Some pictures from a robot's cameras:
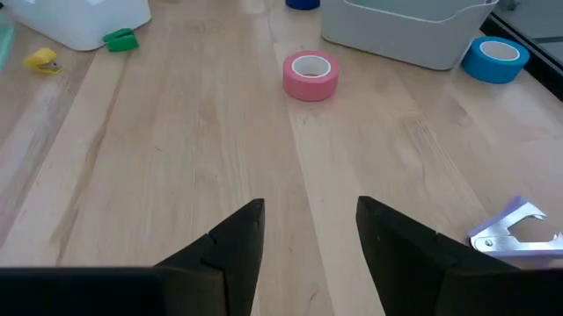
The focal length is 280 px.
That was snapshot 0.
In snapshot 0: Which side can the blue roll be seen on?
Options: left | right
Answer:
right
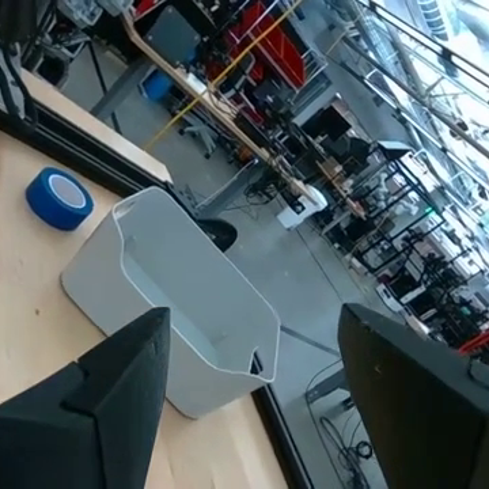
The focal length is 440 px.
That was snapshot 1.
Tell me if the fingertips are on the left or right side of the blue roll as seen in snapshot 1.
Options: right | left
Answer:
right
